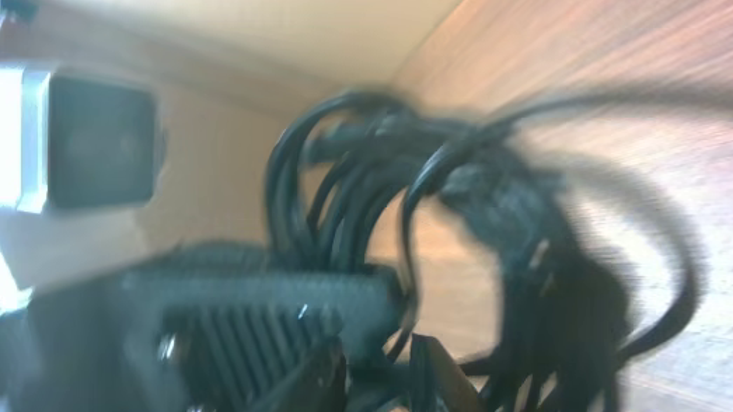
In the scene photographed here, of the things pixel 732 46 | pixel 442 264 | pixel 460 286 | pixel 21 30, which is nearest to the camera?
pixel 732 46

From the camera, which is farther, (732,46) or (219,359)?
(732,46)

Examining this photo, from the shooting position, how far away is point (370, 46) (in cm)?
82.4

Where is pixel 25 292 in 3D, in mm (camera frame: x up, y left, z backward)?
(-23, 89, -122)

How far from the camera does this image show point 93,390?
0.404 ft

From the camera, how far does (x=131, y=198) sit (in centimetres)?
14.8

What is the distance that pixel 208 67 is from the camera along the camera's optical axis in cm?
94.2

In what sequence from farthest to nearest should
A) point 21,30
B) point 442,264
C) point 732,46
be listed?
point 21,30
point 442,264
point 732,46

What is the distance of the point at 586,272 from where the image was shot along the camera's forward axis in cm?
11.1

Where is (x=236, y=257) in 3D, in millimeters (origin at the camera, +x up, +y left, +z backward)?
(-15, 39, -138)

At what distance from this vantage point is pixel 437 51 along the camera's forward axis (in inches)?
27.03

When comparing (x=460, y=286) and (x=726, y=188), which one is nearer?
(x=726, y=188)

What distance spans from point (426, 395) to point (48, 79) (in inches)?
4.88

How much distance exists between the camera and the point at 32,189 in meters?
0.124

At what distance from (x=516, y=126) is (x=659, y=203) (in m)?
0.183

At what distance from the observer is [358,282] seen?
0.394 feet

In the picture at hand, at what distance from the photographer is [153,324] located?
0.124m

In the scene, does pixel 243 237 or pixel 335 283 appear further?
pixel 243 237

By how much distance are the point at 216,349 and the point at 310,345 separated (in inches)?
0.99

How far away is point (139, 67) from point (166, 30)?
97 millimetres

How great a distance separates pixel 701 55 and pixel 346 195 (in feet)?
0.793

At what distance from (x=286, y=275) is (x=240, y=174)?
84.6 centimetres

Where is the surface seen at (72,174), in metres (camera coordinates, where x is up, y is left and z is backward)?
(0.009, 0.083, -0.130)
